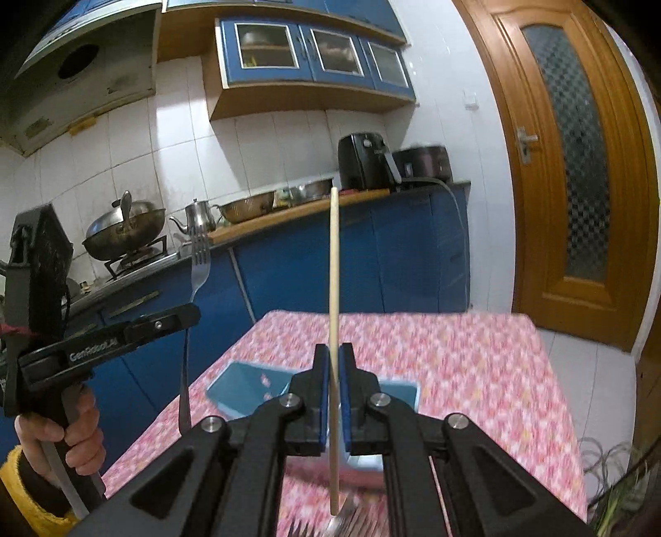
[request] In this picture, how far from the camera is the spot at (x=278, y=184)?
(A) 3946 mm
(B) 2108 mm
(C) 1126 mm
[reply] C
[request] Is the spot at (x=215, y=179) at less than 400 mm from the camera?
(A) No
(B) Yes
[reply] A
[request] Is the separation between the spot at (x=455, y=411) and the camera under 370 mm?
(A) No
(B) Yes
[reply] B
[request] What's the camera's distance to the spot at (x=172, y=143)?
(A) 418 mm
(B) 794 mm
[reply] B
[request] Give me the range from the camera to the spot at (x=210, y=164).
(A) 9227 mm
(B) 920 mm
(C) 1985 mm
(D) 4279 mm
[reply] B
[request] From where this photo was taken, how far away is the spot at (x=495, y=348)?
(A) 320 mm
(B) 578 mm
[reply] A
